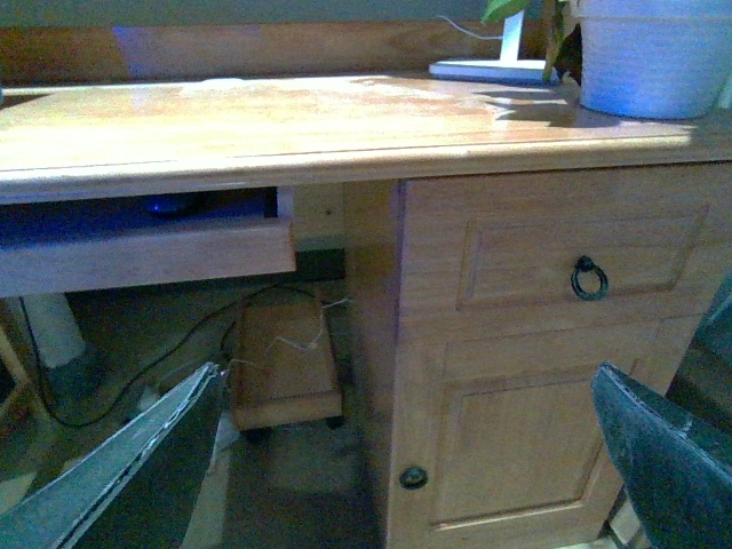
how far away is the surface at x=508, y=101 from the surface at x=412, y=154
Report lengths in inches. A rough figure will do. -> Roughly 10in
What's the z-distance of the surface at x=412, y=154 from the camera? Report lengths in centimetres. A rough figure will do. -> Roughly 37cm
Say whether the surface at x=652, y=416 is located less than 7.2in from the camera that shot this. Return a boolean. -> True
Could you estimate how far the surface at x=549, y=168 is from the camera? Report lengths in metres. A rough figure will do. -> Roughly 0.40m
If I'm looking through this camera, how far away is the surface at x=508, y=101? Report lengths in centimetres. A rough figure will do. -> Roughly 55cm
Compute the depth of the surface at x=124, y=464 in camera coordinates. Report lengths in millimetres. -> Roughly 69mm
